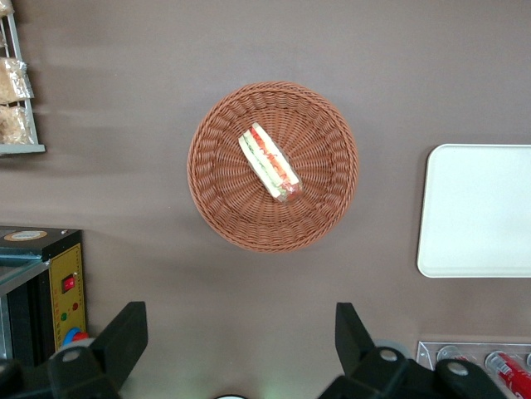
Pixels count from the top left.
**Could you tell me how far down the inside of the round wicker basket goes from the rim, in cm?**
4.7

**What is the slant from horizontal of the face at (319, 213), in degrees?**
48

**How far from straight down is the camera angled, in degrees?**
10

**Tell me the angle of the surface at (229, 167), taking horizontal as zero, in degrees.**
2

